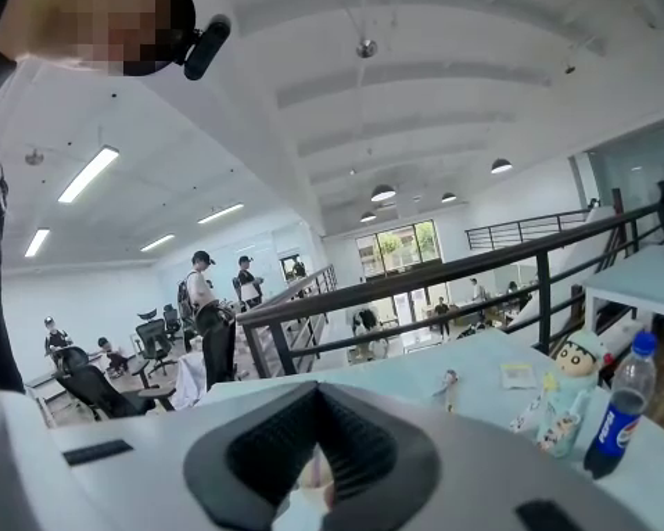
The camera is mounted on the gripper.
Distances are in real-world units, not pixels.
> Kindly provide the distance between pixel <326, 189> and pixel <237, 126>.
5.35 metres
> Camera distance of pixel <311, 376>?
0.74 metres
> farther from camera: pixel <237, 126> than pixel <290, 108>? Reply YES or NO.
NO
